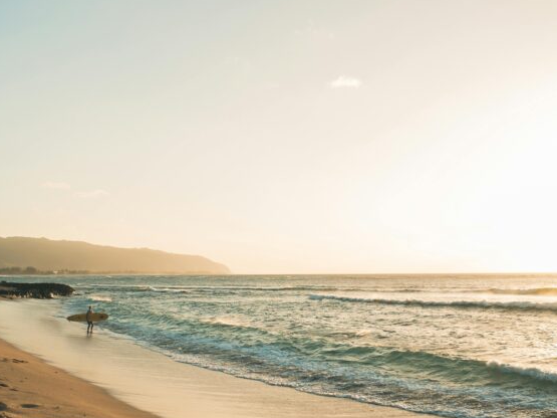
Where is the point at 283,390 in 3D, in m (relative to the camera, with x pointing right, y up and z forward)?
(0.13, -4.90, 14.28)

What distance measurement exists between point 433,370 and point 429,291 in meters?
59.9

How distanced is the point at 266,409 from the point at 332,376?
4.48 m

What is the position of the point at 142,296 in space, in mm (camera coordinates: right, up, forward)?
(-16533, -10751, 64389)

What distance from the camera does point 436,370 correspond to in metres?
16.5

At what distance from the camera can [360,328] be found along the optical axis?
2761 cm

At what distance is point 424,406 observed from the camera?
1248 cm

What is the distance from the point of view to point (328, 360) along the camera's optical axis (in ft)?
61.6

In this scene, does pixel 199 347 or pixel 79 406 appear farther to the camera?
pixel 199 347

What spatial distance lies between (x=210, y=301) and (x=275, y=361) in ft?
116

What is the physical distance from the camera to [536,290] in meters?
69.5

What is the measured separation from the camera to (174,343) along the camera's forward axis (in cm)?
2345

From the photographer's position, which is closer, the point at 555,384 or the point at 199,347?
the point at 555,384

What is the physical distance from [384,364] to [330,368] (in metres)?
1.86

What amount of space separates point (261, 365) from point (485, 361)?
7.21m

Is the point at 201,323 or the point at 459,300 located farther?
the point at 459,300

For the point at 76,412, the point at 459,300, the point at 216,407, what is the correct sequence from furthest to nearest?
the point at 459,300
the point at 216,407
the point at 76,412

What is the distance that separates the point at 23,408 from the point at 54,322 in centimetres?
2543

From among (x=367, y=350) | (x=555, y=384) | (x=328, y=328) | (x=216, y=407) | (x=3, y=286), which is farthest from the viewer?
(x=3, y=286)

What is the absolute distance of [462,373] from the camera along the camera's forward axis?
1596 centimetres

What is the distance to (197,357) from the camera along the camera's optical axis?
19.7 metres

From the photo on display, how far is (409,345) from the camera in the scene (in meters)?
21.3

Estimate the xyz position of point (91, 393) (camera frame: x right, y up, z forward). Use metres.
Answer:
(-4.35, -4.31, 12.22)
